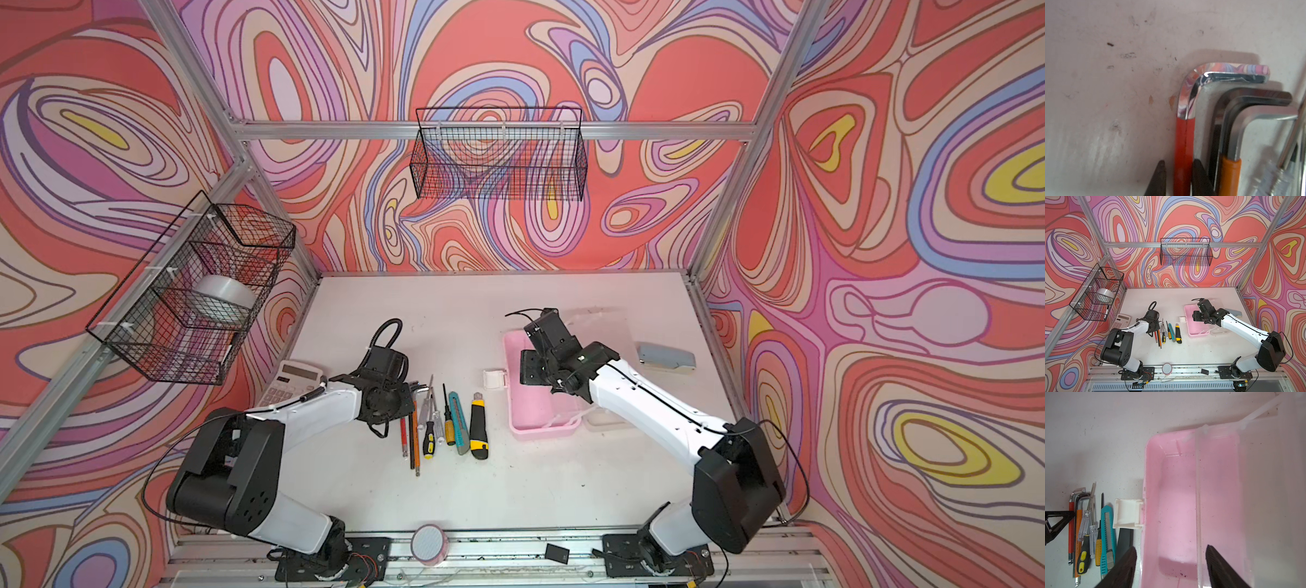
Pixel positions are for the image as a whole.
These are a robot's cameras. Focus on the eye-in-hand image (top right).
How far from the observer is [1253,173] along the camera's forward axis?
0.110 metres

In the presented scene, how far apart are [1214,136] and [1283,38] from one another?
6.9 centimetres

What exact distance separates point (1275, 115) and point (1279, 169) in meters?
0.034

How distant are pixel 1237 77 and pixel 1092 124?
0.087 meters

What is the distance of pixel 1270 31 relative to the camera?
3.58 inches

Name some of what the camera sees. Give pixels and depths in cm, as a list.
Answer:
- red hex key (1182, 137): 9.1 cm

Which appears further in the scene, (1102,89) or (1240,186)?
(1240,186)

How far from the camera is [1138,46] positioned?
0.285 feet

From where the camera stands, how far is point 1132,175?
0.336 ft

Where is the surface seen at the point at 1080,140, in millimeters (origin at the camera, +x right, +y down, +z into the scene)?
(-55, 22, 95)

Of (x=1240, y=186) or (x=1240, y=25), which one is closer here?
(x=1240, y=25)

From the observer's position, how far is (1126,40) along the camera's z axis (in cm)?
8.6

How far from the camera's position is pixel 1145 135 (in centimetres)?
9.8

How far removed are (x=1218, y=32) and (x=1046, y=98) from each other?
10.2cm

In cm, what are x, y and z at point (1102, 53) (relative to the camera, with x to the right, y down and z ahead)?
(-4.0, -2.3, 8.6)

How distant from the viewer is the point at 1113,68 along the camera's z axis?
8.8cm

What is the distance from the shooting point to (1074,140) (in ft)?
0.311

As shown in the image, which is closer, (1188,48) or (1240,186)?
(1188,48)
